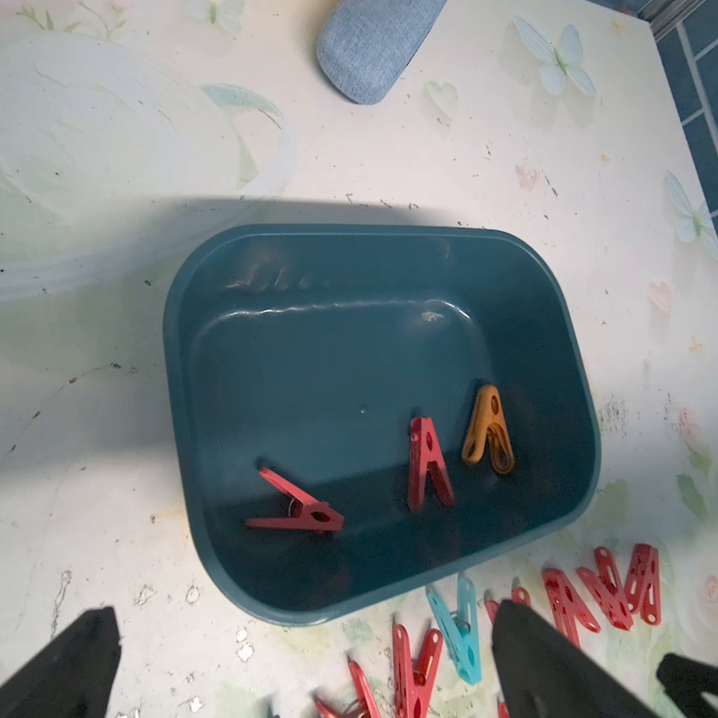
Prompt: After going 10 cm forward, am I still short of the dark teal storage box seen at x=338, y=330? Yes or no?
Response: yes

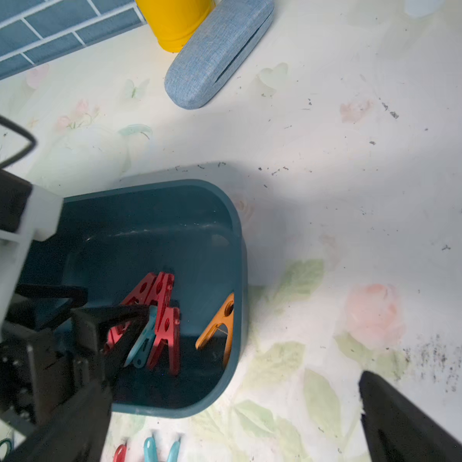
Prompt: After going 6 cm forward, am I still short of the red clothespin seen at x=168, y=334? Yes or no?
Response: yes

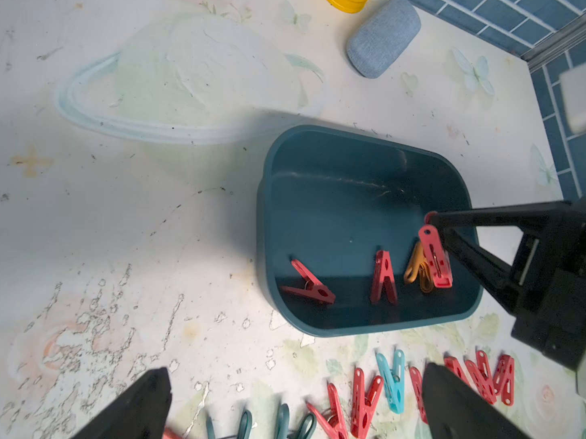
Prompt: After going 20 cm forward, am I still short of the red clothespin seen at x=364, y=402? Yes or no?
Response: no

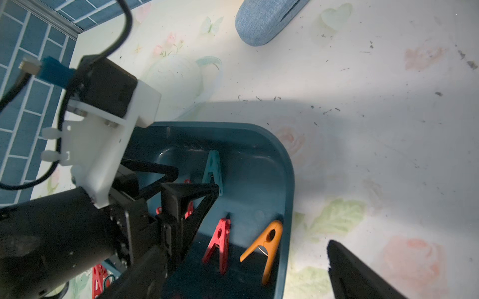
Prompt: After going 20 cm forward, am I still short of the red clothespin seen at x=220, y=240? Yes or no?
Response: no

